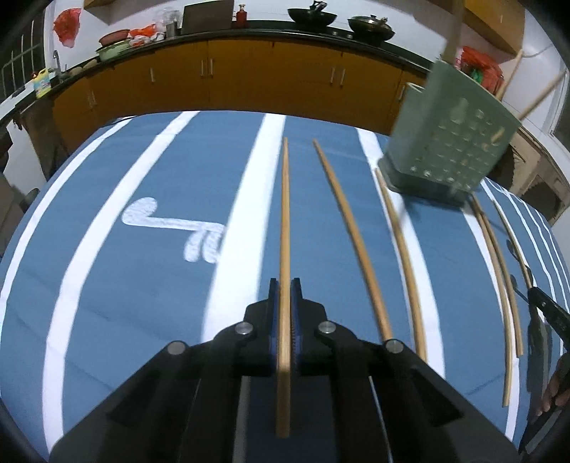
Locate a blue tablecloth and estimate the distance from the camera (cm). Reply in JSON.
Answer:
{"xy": [142, 285], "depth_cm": 11.9}

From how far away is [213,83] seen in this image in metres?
1.057

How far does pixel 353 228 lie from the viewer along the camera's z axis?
163mm

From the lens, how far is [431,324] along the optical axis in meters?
0.121

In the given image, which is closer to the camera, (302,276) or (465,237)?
(302,276)

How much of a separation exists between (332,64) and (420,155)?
1165 millimetres

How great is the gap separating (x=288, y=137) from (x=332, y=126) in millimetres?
81

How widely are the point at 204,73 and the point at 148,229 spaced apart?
133.1 centimetres

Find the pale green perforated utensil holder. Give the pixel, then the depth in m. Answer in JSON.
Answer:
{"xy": [452, 142], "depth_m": 0.148}

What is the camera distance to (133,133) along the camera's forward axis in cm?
23.8

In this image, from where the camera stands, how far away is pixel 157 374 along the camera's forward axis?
2.02 inches

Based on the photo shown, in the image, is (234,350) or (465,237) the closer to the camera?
(234,350)

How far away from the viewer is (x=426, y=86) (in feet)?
0.406

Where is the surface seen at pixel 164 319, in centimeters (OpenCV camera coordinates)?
(-7.2, 5.2, 10.9)

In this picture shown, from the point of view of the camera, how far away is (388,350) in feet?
0.209

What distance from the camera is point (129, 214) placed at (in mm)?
152

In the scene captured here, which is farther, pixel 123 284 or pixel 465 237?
pixel 465 237

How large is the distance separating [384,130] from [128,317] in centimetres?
154.5

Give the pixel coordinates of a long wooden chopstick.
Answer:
(285,213)

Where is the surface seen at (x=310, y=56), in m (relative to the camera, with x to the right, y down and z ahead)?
(0.143, -0.968, 0.912)
